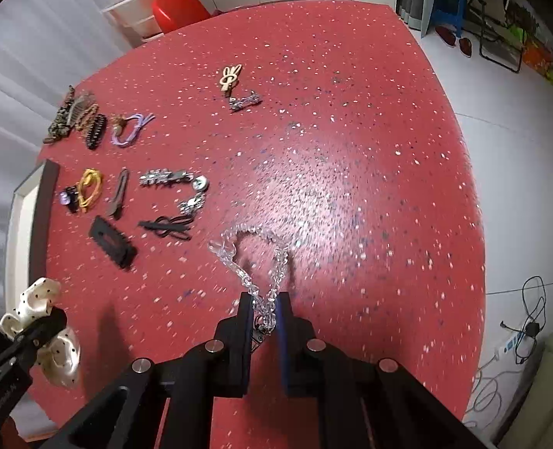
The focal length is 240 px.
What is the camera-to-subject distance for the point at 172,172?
20.0 cm

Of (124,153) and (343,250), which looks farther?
(124,153)

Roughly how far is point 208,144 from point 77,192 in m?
0.200

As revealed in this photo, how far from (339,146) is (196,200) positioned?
12.7cm

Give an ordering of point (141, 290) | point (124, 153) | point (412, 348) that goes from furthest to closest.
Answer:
1. point (124, 153)
2. point (141, 290)
3. point (412, 348)

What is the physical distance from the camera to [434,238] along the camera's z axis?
0.153 meters

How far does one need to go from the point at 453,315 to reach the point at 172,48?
0.491 metres

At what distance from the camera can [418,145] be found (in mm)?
172

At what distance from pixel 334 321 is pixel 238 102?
0.213 meters

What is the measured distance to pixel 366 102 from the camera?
0.623 ft

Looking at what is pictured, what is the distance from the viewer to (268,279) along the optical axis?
0.168 meters

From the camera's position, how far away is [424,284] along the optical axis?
5.76 inches

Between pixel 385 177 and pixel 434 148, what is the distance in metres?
0.063

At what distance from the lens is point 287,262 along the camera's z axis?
169 mm

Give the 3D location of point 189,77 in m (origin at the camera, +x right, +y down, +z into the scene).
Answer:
(-0.106, -0.189, 0.245)

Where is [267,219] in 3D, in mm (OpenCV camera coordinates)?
(-7, -4, 180)

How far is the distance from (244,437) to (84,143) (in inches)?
17.32

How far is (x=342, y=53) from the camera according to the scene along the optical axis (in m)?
0.212

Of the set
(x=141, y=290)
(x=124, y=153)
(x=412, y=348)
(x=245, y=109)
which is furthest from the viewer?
(x=124, y=153)

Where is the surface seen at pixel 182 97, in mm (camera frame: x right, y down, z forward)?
(-107, -151, 236)

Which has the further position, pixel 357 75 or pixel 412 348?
pixel 357 75

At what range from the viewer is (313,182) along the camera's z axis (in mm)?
180

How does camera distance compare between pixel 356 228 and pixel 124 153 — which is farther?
pixel 124 153
